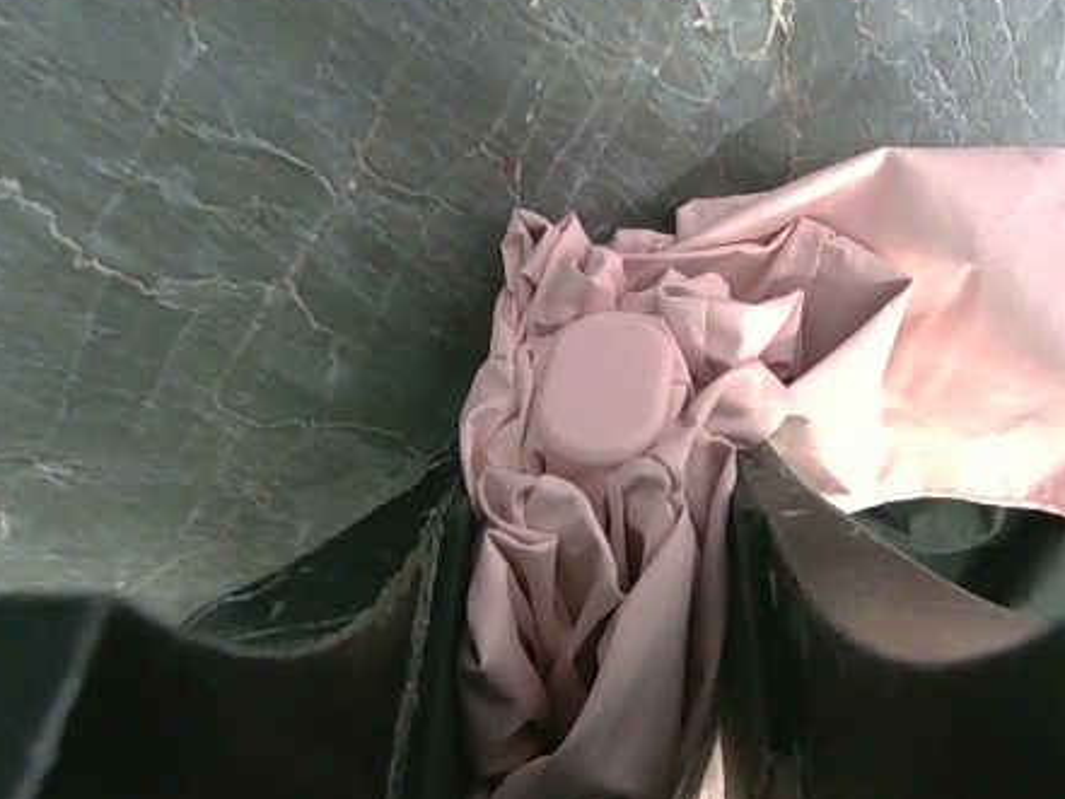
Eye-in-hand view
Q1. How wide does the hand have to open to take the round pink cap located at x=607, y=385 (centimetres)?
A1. Around 1.5 cm.

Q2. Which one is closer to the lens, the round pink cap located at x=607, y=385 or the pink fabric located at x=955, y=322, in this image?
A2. The round pink cap.

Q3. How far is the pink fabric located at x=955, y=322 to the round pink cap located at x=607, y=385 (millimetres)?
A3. Around 54 mm.

